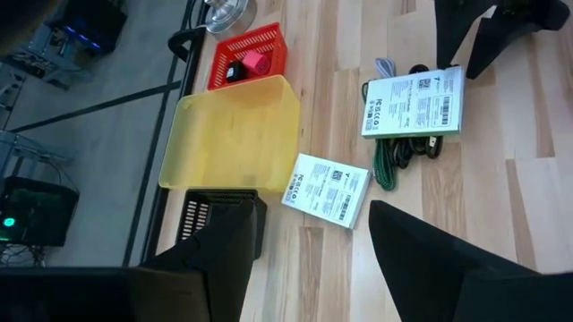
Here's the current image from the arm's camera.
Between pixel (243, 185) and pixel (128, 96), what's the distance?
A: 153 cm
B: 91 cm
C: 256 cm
C
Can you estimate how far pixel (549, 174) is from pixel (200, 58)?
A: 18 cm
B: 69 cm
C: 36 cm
B
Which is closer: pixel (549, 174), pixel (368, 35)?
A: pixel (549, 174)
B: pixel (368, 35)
A
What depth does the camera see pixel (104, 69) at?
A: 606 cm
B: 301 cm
B
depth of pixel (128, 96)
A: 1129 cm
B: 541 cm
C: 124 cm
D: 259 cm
D
